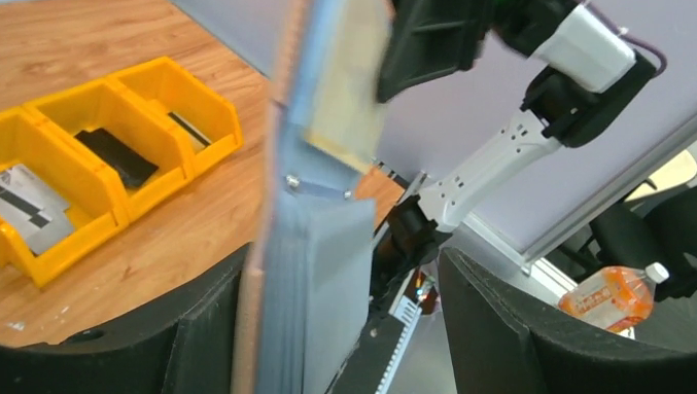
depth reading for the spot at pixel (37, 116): 51.6 centimeters
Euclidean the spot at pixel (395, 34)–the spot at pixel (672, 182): 283.5 centimeters
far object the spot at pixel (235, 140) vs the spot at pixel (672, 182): the spot at pixel (672, 182)
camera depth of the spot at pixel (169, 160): 62.6 centimeters
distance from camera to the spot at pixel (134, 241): 56.1 centimeters
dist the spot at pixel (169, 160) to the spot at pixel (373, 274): 34.6 centimeters
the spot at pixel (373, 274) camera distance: 70.2 centimeters
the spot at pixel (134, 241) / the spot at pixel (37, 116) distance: 18.2 centimeters
